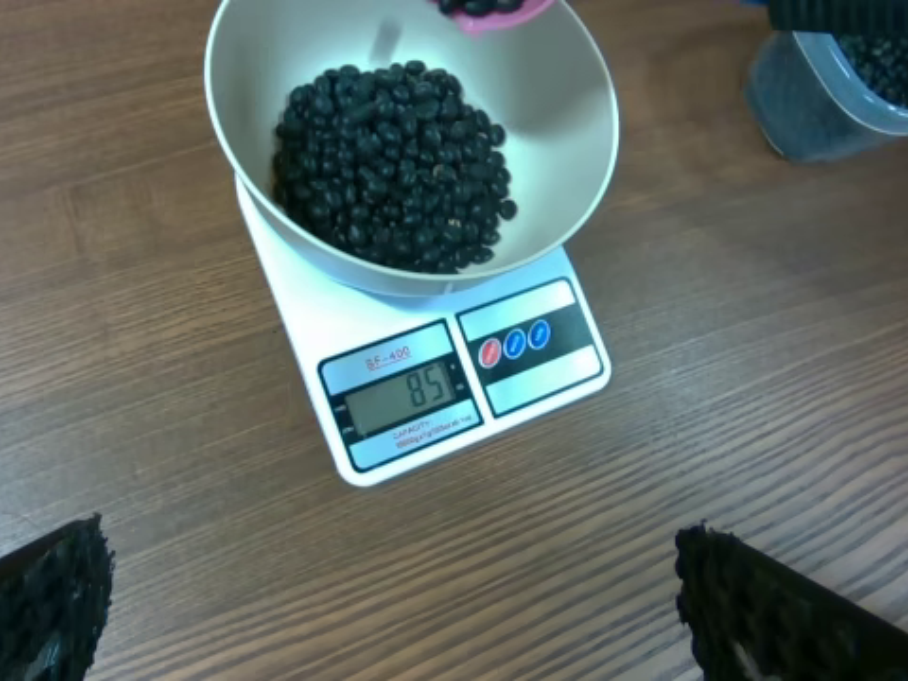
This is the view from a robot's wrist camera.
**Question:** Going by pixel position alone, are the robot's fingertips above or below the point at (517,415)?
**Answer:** below

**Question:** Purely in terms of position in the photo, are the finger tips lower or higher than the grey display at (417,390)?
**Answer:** lower

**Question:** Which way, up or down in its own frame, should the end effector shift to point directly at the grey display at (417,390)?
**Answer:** down

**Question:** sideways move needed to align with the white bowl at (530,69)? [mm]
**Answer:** 59 to the right

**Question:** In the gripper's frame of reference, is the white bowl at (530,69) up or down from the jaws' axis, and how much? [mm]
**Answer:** 61 up

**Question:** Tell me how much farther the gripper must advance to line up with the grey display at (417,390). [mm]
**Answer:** 184

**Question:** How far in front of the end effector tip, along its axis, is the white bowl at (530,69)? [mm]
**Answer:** 253

